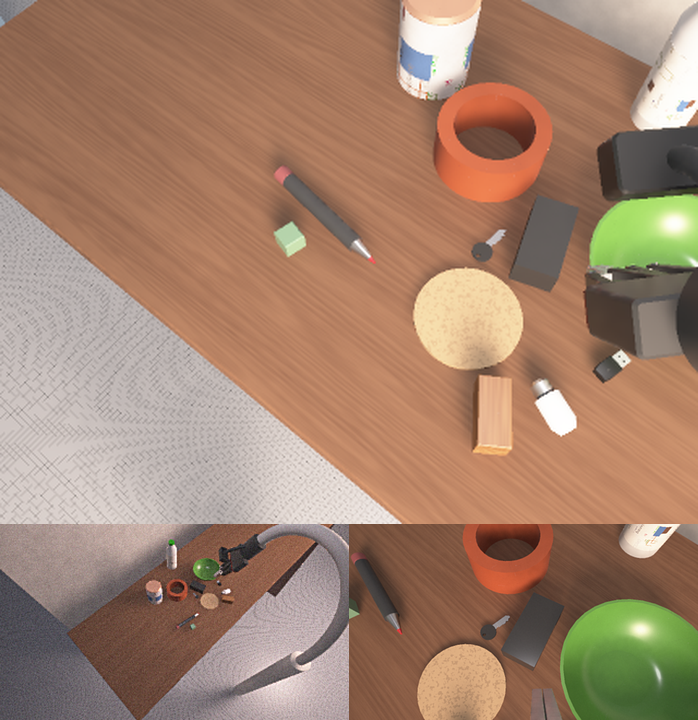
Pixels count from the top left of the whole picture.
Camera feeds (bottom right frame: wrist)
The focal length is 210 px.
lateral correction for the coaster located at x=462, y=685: left
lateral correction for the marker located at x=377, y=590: left
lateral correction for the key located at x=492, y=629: left
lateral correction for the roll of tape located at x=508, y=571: left
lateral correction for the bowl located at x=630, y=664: right
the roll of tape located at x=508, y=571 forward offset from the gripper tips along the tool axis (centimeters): 11.2
